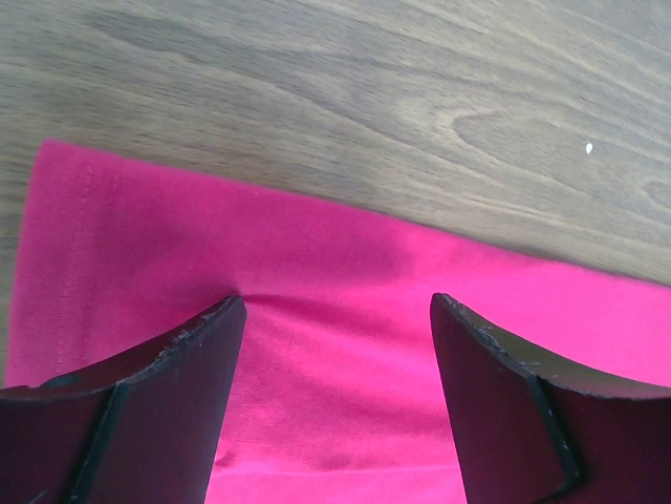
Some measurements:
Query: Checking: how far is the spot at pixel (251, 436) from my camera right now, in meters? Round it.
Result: Approximately 0.16 m.
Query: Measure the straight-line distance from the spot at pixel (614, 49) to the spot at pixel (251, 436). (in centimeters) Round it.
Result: I get 25 cm.
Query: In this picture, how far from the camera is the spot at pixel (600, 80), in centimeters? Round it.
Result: It's about 21 cm away.
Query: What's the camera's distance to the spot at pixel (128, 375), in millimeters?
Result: Around 76 mm.
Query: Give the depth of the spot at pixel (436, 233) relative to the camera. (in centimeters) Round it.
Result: Approximately 18 cm.
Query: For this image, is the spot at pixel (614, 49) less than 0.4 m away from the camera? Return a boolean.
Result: true
